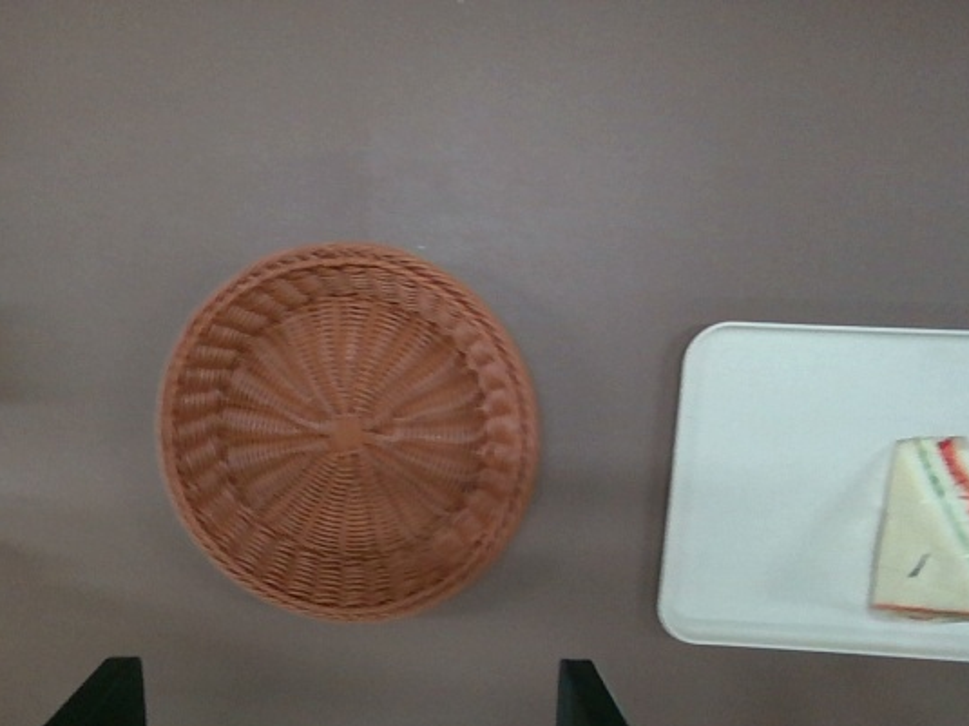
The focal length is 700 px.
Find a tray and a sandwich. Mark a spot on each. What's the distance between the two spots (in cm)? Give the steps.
Tray: pixel (767, 491), depth ~ 56.3 cm
Sandwich: pixel (931, 554), depth ~ 56.0 cm
Gap across the image ~ 14.1 cm
Depth gap = 56.3 - 56.0 = 0.3 cm
Distance = sqrt(gap across the image**2 + depth gap**2) = sqrt(14.1**2 + 0.3**2) = 14.1 cm
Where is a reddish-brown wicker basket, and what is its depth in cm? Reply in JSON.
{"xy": [348, 429], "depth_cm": 57.5}
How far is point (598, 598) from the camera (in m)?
0.592
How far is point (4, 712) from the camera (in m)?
0.663
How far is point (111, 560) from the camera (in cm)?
62.6
